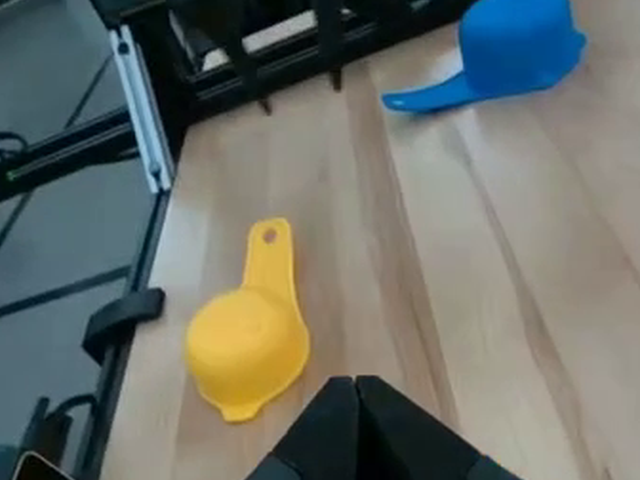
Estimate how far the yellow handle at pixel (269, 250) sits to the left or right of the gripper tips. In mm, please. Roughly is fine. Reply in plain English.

The lateral shift required before the jaws line up with the yellow handle at pixel (269, 250) is 23 mm left.

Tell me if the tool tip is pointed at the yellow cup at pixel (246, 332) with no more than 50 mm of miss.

No.

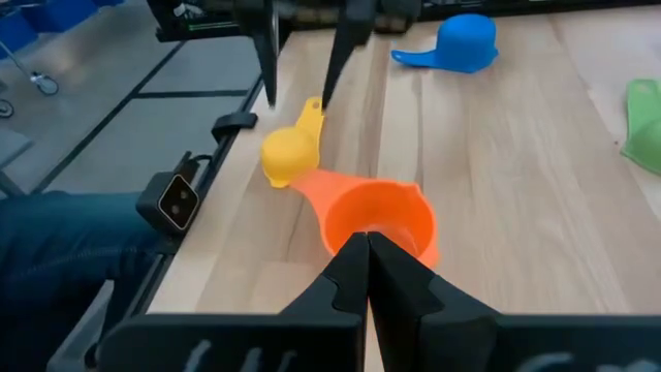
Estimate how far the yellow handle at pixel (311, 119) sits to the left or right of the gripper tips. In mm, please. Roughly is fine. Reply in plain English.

The lateral shift required before the jaws line up with the yellow handle at pixel (311, 119) is 36 mm left.

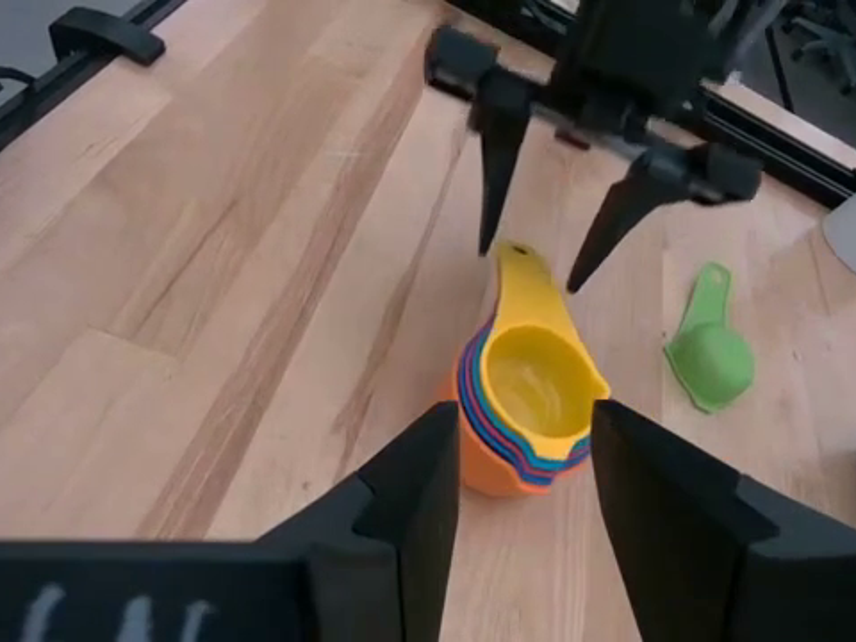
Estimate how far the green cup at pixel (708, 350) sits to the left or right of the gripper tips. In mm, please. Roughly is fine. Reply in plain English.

The lateral shift required before the jaws line up with the green cup at pixel (708, 350) is 154 mm right.

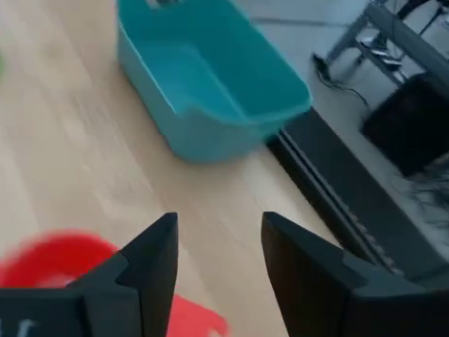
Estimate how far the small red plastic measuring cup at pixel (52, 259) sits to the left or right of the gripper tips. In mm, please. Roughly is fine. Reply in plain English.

The lateral shift required before the jaws line up with the small red plastic measuring cup at pixel (52, 259) is 95 mm left.

